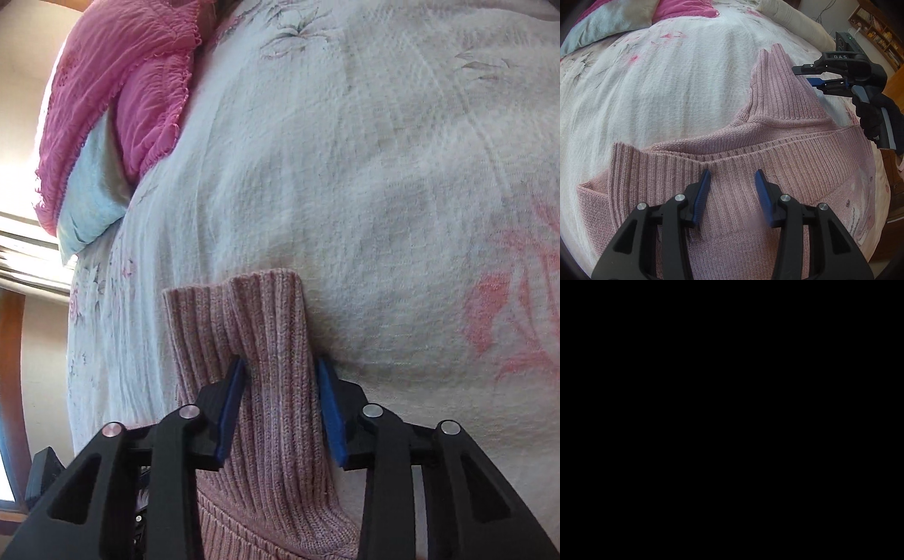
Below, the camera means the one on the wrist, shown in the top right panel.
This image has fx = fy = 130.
Depth of the dusty-pink knit sweater located at column 736, row 194 from the viewer?
Answer: About 0.11 meters.
Is the white floral bedspread located at column 667, row 86 nearer the camera than the spot at column 822, row 135 is? Return a boolean.
Answer: True
From where this photo was taken, how far away is the spot at column 811, row 131?
Answer: About 0.16 meters.
Estimate how far the white floral bedspread located at column 667, row 86 lies from the dusty-pink knit sweater located at column 736, row 194 in the physical scene.
Answer: About 0.14 meters.
Say the depth of the spot at column 681, row 99.
Answer: About 0.14 meters.
Which is at less depth: the spot at column 730, row 41 or the spot at column 645, row 144?
Answer: The spot at column 645, row 144.
how far away is the spot at column 635, row 62 from the camera in this shot
Answer: About 0.13 meters.
How far into the scene is the spot at column 692, row 166, counting from the camera?
Answer: About 0.11 meters.
